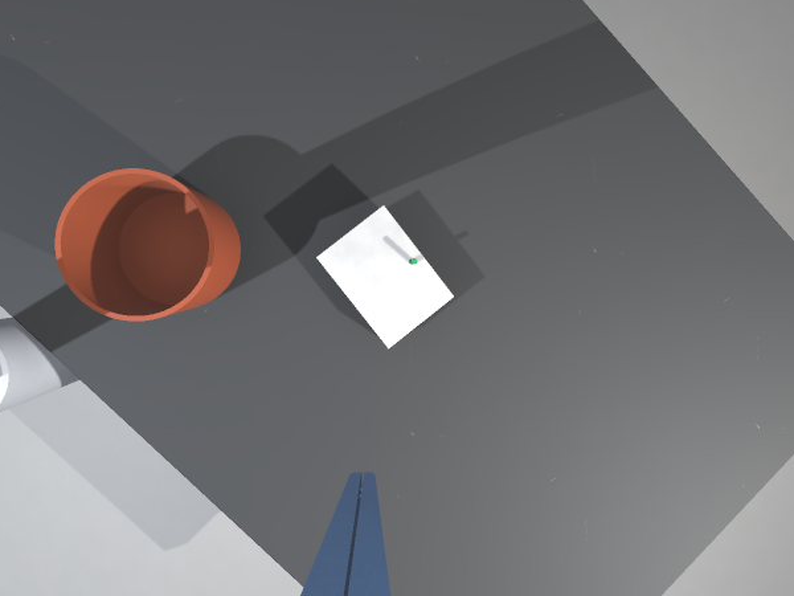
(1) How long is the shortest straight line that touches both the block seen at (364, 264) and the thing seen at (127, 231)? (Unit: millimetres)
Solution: 75 mm
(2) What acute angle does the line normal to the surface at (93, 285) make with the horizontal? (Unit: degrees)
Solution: 1 deg
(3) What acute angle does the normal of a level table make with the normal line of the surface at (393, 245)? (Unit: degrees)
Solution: 0 deg
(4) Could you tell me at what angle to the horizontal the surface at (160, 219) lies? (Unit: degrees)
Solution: 0 deg
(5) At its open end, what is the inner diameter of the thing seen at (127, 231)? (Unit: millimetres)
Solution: 110 mm
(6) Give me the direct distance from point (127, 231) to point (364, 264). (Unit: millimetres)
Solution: 227 mm
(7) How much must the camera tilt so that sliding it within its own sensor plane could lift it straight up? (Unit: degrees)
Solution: 84 deg
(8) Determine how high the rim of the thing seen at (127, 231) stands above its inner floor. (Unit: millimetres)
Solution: 84 mm
